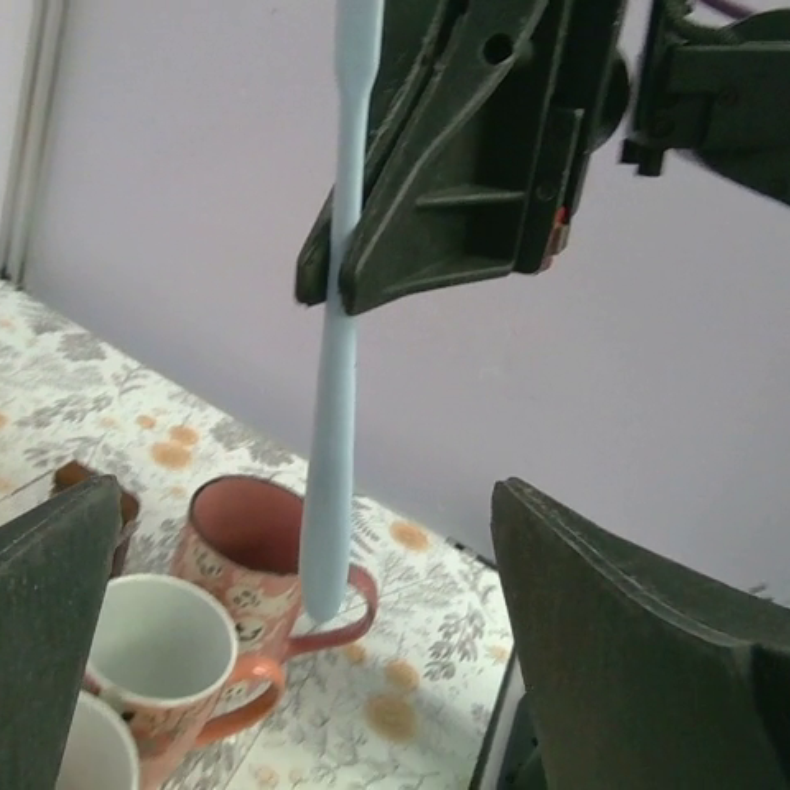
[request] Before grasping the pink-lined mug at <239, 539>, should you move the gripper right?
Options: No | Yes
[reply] No
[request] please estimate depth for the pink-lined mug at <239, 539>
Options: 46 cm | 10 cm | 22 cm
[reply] 46 cm
